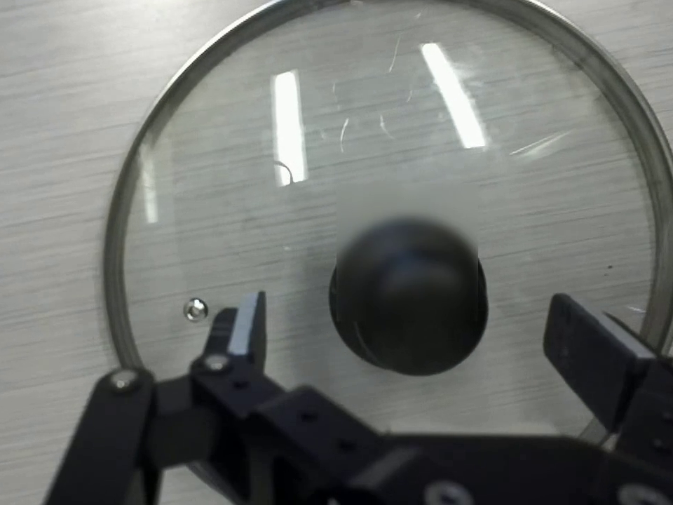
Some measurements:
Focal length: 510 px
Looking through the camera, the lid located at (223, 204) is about 0.22 meters away.
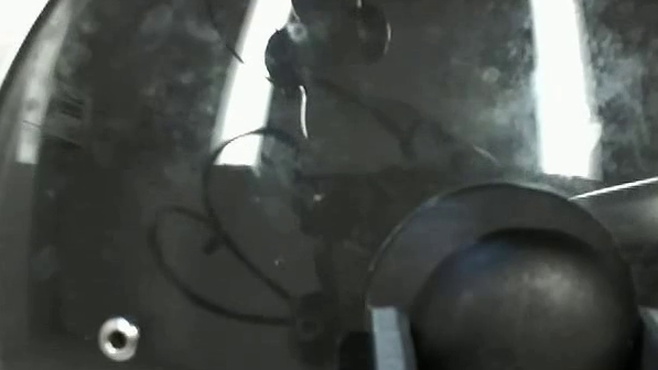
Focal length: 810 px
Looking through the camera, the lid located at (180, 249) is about 0.20 meters away.
